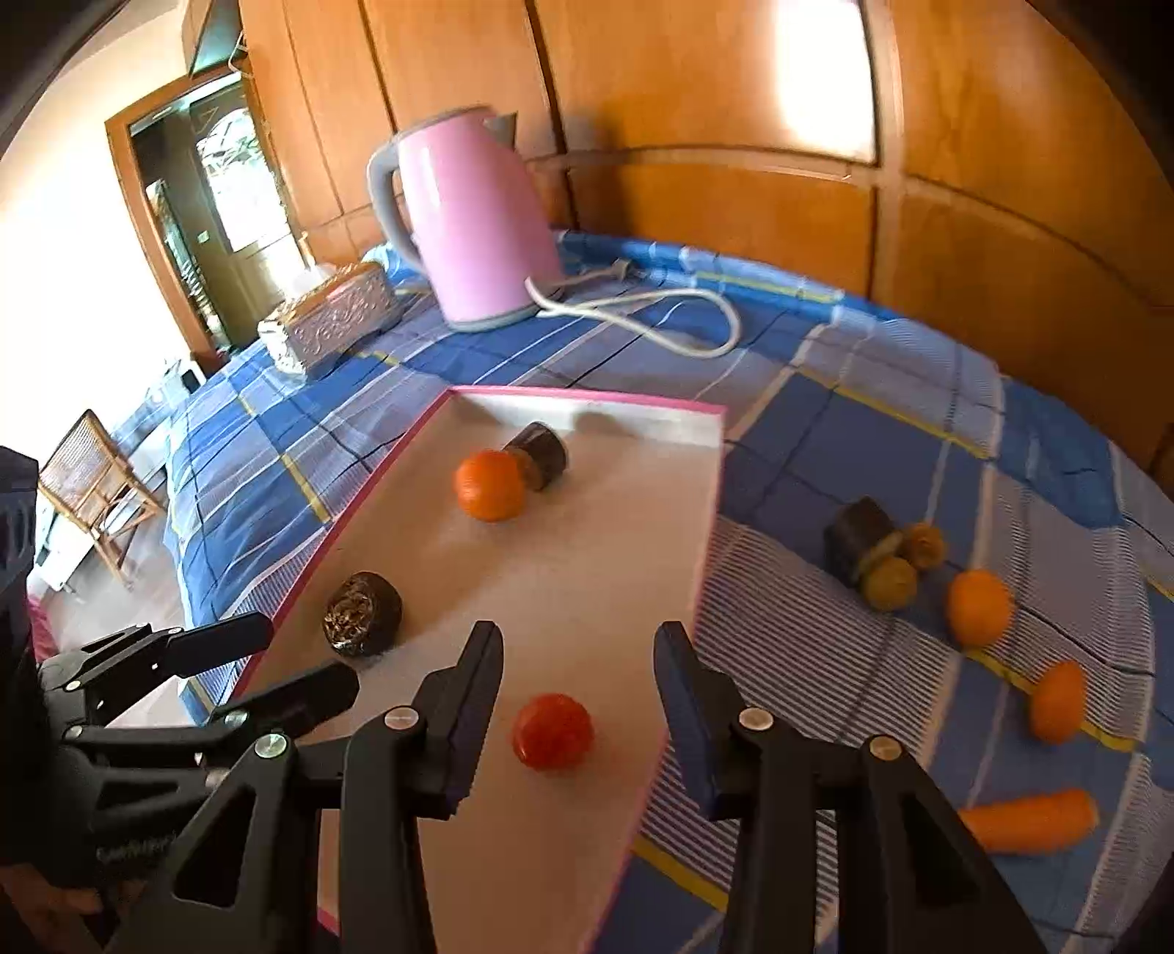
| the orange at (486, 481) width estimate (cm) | 3.7 |
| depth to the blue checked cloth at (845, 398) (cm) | 28.0 |
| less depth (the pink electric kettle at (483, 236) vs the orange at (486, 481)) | orange |
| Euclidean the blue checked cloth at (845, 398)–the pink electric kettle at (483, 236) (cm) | 35.4 |
